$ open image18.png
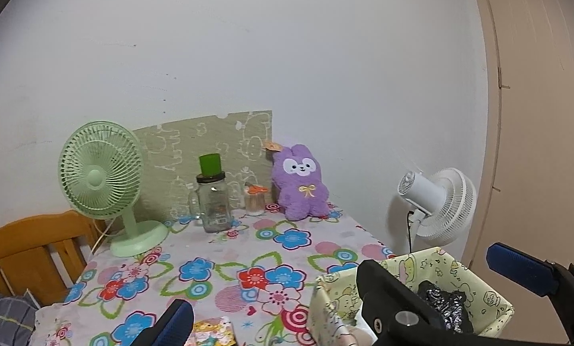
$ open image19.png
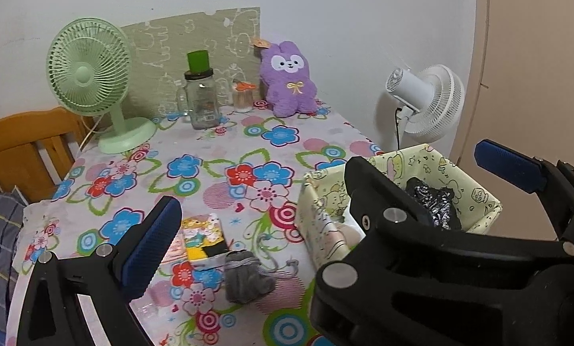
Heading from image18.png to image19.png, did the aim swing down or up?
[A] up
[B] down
B
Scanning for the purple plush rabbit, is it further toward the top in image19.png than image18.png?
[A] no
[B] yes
B
